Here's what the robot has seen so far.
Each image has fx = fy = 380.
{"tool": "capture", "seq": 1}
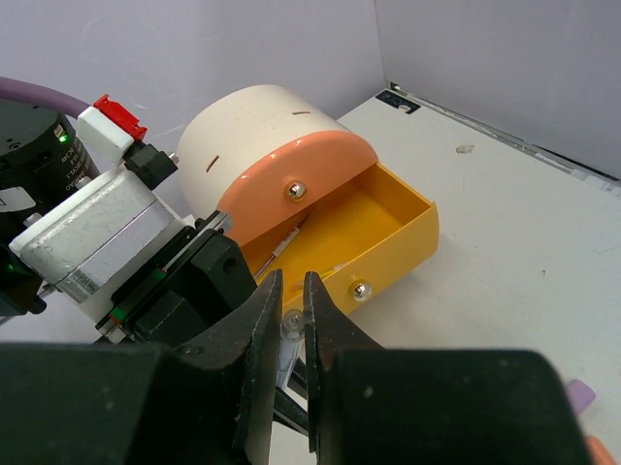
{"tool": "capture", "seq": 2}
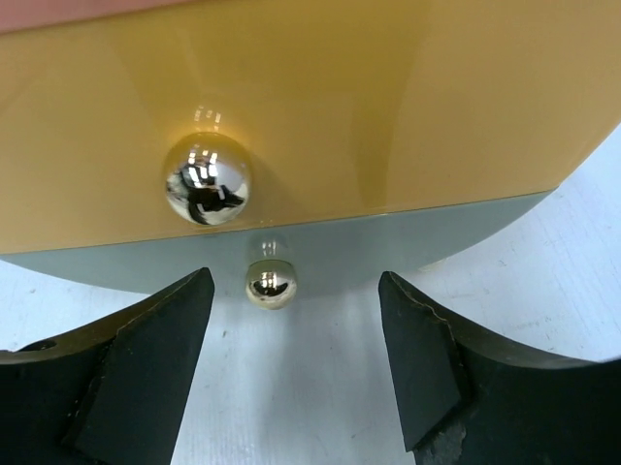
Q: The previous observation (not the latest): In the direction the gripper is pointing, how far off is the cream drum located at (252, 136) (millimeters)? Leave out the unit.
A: 258
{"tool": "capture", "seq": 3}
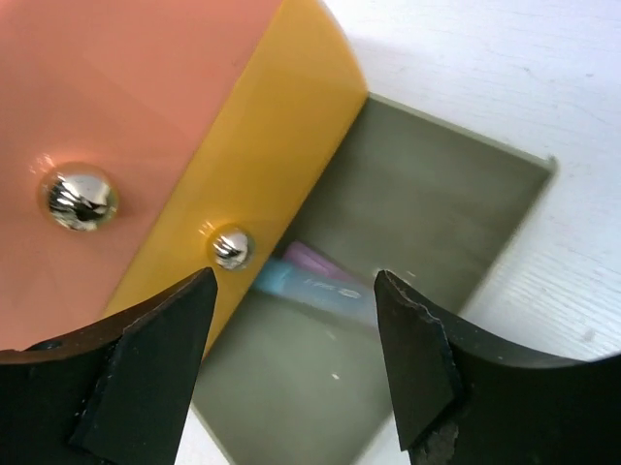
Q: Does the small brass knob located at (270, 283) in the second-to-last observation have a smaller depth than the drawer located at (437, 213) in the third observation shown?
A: yes
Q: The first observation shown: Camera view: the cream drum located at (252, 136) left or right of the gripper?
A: left
